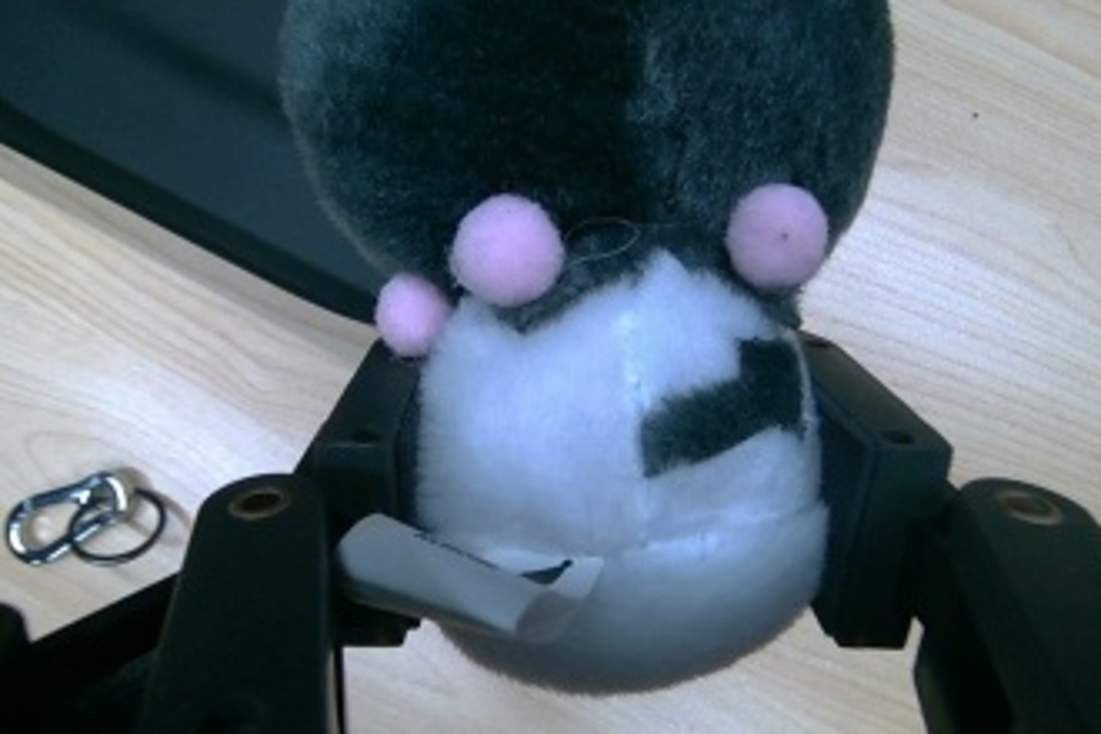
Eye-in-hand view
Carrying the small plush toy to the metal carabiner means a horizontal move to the left in the frame.
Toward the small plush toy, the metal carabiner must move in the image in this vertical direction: up.
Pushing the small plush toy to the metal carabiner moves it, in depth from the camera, farther
